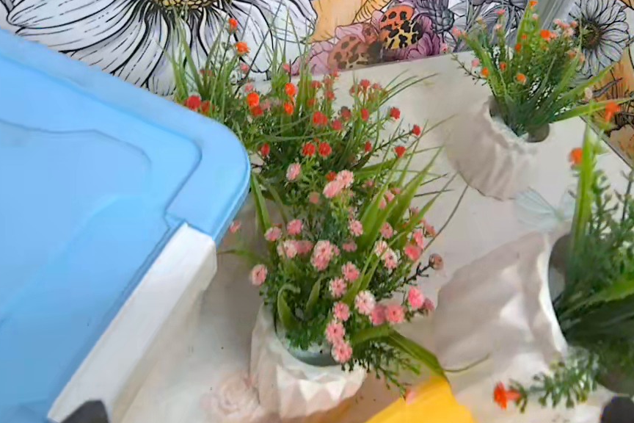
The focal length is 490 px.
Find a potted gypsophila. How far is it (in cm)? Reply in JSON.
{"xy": [530, 64], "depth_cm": 51.5}
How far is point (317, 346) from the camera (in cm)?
30.5
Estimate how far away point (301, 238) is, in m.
0.303
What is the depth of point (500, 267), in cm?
24.5
